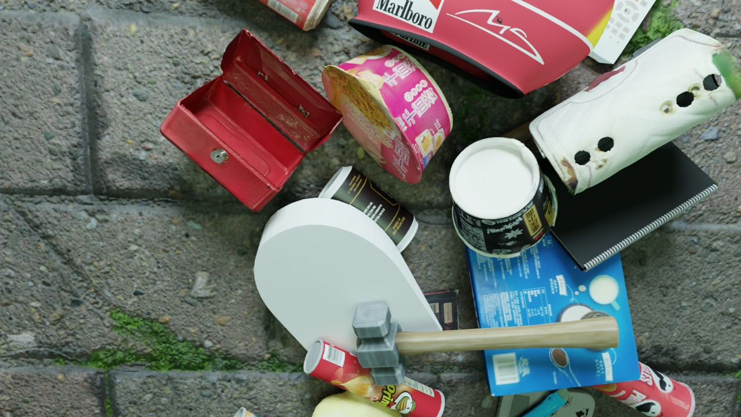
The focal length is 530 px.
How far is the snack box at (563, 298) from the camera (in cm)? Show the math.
Edges: (547, 234), (573, 387)
Real size across the view ≈ 21.2 cm
Apparent size = √((573 − 547)² + (387 − 234)²) = 155 px
Distance from the camera = focal length × real size ÷ apparent size = 530 × 21.2 ÷ 155 = 72.5 cm
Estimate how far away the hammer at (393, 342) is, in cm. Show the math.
Edges: (357, 342), (618, 342)
Real size across the view ≈ 33.2 cm
Apparent size = 618 − 357 = 261 px
Distance from the camera = focal length × real size ÷ apparent size = 530 × 33.2 ÷ 261 = 67.4 cm
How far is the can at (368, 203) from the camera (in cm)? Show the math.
Edges: (330, 178), (414, 234)
Real size across the view ≈ 13.7 cm
Apparent size = √((414 − 330)² + (234 − 178)²) = 101 px
Distance from the camera = focal length × real size ÷ apparent size = 530 × 13.7 ÷ 101 = 71.9 cm
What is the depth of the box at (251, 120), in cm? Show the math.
Edges: (177, 101), (280, 191)
Real size across the view ≈ 16.8 cm
Apparent size = √((280 − 177)² + (191 − 101)²) = 137 px
Distance from the camera = focal length × real size ÷ apparent size = 530 × 16.8 ÷ 137 = 65.0 cm
